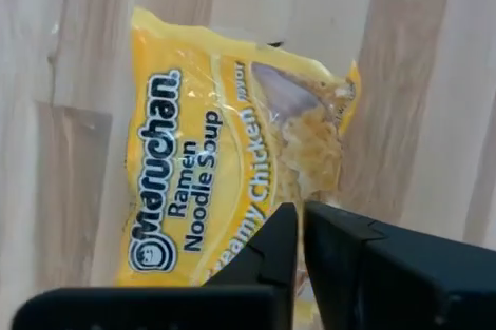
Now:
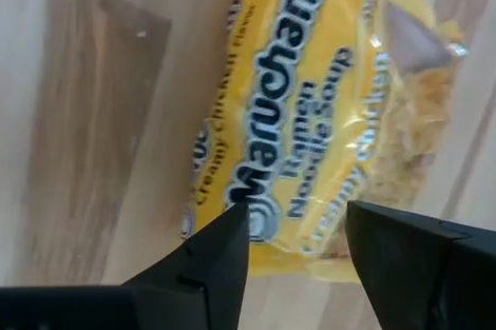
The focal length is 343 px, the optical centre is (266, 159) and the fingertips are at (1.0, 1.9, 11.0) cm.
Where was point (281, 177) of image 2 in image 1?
[170, 217]
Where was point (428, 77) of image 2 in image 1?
[308, 119]
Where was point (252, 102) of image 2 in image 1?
[144, 163]
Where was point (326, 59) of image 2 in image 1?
[199, 122]
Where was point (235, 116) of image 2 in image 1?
[133, 174]
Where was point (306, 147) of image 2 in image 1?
[187, 192]
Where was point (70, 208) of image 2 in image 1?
[61, 249]
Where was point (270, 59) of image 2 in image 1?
[152, 130]
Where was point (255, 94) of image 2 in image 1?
[146, 157]
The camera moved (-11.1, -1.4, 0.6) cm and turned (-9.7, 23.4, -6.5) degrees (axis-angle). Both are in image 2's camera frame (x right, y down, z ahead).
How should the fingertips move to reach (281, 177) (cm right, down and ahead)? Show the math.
Match in image 1: (170, 217)
Lens distortion: small
With the camera's turn undone = (170, 217) rotated by (9.7, -23.4, 6.5) degrees = (-14, 141)
Shift in x = -14 − 281 = -295 px
Pixels from centre = -14 − 266 = -280 px
Depth = (focal length × move right − pixels from centre × move ahead) ÷ shift = (343 × (-11.1) − (-280) × 0.6) ÷ (-295) = (-3807.3 − (-168)) ÷ (-295) = -3639.3 ÷ (-295) = 12.3 cm
Right of the camera = (x − centre x) × depth ÷ focal length = (281 − 266) × 12.3 ÷ 343 = 0.5 cm
Down from the camera = (y − centre y) × depth ÷ focal length = (177 − 159) × 12.3 ÷ 343 = 0.6 cm
Offset = (right, down, depth) − fingertips = (0.5, 0.6, 12.3) − (1.0, 1.9, 11.0) = (-0.5, -1.3, 1.3) cm
Is that point where the fingertips would close? no
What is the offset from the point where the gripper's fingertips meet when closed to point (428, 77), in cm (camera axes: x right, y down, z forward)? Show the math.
Match in image 1: (308, 119)
Lens distortion: small
With the camera's turn undone = (308, 119) rotated by (9.7, -23.4, 6.5) degrees = (172, 52)
Shift in x = 172 − 428 = -256 px
Pixels from centre = 172 − 266 = -94 px
Depth = (focal length × move right − pixels from centre × move ahead) ÷ shift = (343 × (-11.1) − (-94) × 0.6) ÷ (-256) = (-3807.3 − (-56.4)) ÷ (-256) = -3750.9 ÷ (-256) = 14.7 cm
Right of the camera = (x − centre x) × depth ÷ focal length = (428 − 266) × 14.7 ÷ 343 = 6.9 cm
Down from the camera = (y − centre y) × depth ÷ focal length = (77 − 159) × 14.7 ÷ 343 = -3.5 cm
Offset = (right, down, depth) − fingertips = (6.9, -3.5, 14.7) − (1.0, 1.9, 11.0) = (5.9, -5.4, 3.7) cm
Is that point where the fingertips would close? no
